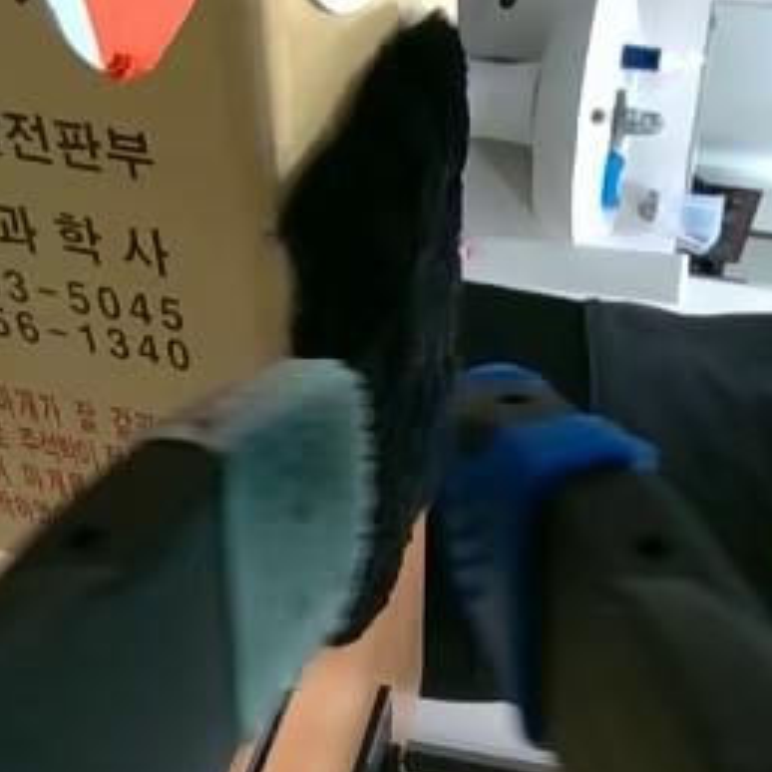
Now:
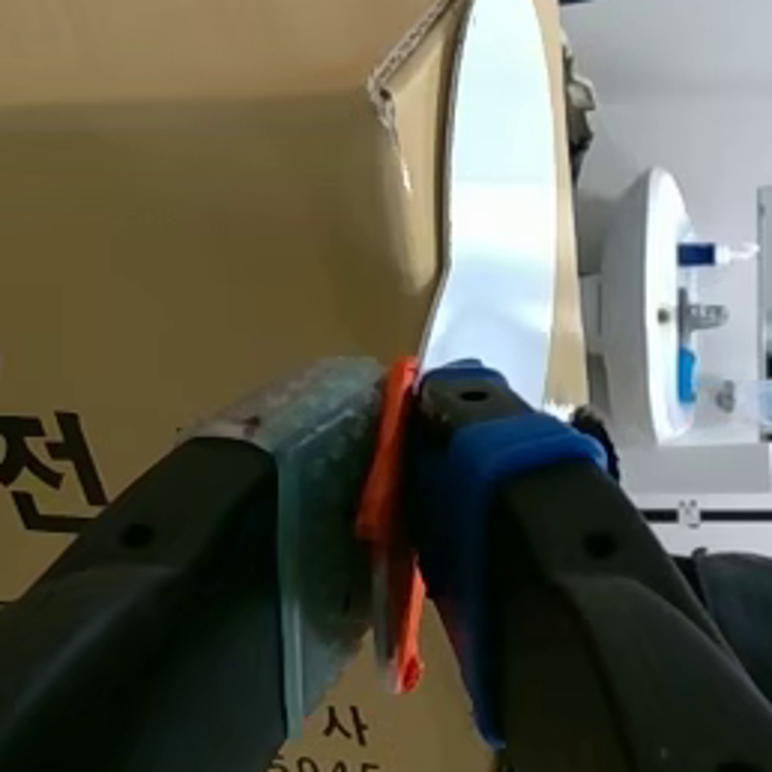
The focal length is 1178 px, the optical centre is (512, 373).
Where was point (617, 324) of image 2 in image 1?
[550, 117]
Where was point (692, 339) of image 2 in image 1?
[624, 143]
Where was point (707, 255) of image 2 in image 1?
[652, 60]
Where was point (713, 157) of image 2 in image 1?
out of view
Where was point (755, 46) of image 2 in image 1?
out of view
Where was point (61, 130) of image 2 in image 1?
out of view
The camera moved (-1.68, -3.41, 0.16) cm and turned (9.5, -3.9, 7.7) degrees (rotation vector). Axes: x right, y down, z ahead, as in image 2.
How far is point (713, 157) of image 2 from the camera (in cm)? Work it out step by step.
In image 1: out of view, so can't triangulate
Depth by eye ≈ 247.9 cm
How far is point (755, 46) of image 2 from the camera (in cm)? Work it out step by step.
In image 1: out of view, so can't triangulate
Depth by eye ≈ 228.5 cm
